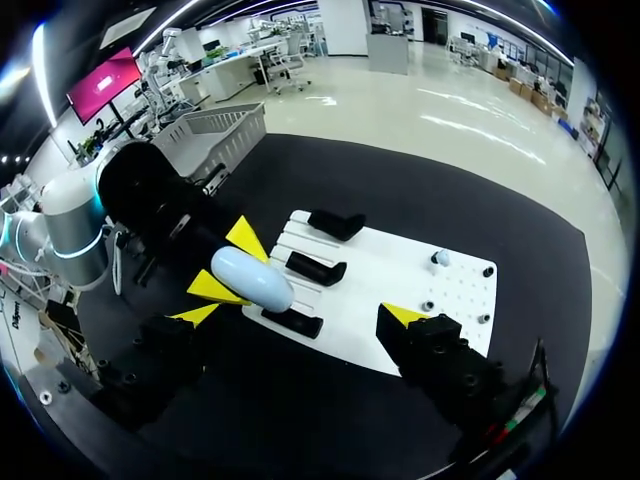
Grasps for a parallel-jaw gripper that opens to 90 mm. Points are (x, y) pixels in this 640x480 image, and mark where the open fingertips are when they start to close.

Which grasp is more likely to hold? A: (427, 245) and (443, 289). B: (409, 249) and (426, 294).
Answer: A

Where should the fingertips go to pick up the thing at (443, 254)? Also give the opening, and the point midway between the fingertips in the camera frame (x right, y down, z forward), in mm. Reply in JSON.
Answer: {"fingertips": [[423, 259], [450, 268]], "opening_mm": 38, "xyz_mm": [148, 35, 209]}

